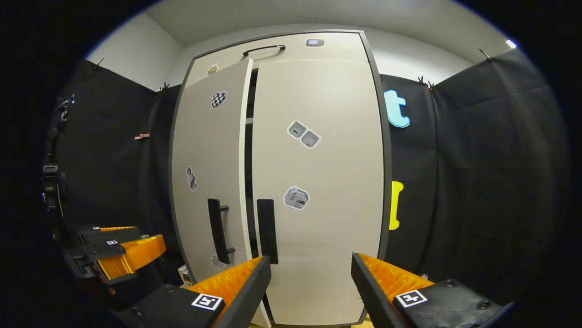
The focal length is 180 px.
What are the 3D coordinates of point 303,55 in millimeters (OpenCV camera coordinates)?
(23, -311, 372)

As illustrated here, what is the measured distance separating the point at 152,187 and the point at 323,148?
1.124m

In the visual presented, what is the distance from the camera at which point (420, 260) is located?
80.2 cm

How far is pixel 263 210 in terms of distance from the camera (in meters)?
0.308

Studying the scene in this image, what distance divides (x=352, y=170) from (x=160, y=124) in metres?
1.229

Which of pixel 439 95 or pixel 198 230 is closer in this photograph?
pixel 198 230

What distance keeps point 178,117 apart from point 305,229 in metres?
0.441

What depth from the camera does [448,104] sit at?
0.752 m

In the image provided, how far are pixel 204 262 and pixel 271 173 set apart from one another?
0.969 feet

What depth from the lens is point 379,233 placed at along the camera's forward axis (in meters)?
0.296

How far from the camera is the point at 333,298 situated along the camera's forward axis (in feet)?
0.947

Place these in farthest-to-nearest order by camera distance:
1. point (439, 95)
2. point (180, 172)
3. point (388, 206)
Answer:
point (439, 95)
point (180, 172)
point (388, 206)

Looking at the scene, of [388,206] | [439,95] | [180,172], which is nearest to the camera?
[388,206]

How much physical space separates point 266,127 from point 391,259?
1137 millimetres

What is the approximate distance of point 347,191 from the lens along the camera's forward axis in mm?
310

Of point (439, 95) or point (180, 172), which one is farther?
point (439, 95)

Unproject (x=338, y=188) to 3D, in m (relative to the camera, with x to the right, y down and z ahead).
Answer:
(0.085, 0.051, 0.312)

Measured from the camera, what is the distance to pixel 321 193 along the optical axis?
1.030ft

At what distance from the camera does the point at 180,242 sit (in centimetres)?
37.5

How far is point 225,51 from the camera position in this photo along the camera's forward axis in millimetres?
423

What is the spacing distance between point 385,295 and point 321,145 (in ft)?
0.947

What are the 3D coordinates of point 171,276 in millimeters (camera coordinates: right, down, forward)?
(-672, 654, 616)

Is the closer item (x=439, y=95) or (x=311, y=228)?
(x=311, y=228)
